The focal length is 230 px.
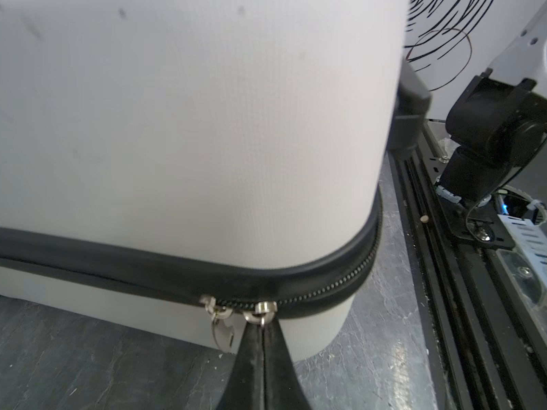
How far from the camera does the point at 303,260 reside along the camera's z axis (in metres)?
0.085

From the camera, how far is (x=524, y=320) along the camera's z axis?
0.253 m

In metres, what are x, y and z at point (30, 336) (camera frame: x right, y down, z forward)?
(-0.240, 0.121, 0.213)

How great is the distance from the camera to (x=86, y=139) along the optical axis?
0.203 feet

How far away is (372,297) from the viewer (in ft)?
0.866

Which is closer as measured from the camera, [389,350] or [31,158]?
[31,158]

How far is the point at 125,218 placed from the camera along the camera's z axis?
0.250 ft

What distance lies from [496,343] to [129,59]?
0.347m

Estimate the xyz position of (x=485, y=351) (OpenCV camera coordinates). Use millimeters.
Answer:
(204, 132, 231)

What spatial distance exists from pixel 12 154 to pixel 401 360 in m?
0.296

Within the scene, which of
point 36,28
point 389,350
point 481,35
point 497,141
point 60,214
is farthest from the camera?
point 481,35

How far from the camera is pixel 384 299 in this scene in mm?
263

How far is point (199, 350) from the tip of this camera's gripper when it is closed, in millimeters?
156

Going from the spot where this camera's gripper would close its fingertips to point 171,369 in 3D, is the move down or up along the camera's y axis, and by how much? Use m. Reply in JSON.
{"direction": "down", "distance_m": 0.087}

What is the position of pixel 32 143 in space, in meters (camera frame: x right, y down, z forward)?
(-0.073, -0.018, 0.066)

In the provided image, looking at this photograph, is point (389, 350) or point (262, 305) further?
point (389, 350)

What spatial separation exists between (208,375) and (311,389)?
0.297 ft

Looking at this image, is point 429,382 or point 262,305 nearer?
point 262,305

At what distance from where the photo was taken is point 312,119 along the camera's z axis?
0.180ft

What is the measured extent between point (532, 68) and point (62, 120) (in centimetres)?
39.8

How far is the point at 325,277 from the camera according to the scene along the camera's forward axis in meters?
0.091

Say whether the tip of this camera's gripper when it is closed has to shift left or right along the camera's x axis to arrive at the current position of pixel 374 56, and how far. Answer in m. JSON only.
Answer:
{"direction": "right", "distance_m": 0.028}

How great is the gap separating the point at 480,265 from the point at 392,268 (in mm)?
109

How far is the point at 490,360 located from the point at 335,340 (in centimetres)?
14.4

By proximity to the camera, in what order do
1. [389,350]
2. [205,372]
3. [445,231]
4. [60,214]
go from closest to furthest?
[60,214] < [205,372] < [389,350] < [445,231]

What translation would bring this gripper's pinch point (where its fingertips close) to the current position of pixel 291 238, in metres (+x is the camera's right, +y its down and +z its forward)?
(0.011, -0.040, -0.018)

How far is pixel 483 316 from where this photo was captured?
0.830 feet
